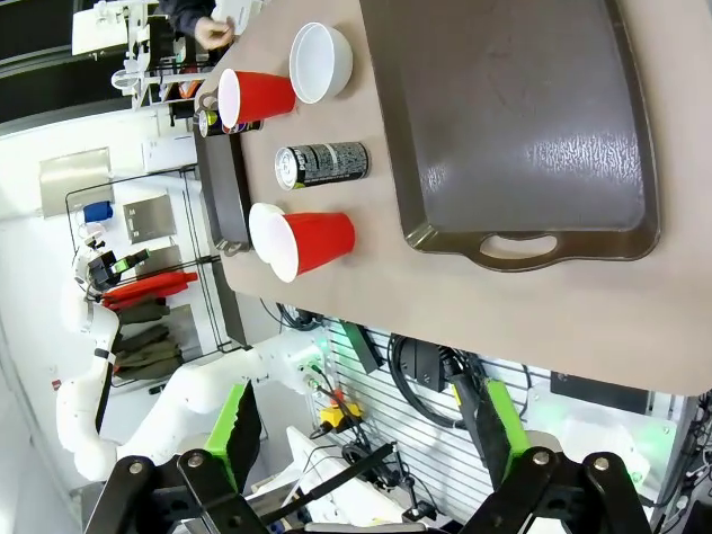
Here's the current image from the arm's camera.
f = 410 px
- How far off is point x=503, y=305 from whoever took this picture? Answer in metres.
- 0.407 metres
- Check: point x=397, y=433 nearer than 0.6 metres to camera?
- no
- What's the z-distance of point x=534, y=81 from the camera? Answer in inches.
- 12.2 inches
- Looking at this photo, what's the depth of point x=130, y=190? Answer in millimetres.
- 3793 millimetres
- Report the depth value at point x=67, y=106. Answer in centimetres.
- 345.6 centimetres
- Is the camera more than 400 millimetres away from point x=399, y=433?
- yes
